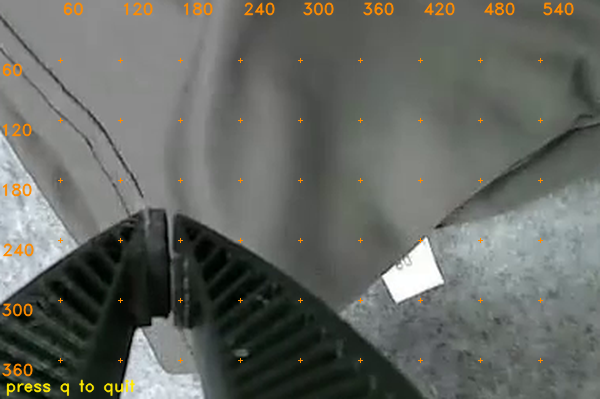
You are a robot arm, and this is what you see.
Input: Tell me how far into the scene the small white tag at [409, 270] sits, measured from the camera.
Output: 21.7 cm
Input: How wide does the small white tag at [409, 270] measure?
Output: 1.6 cm
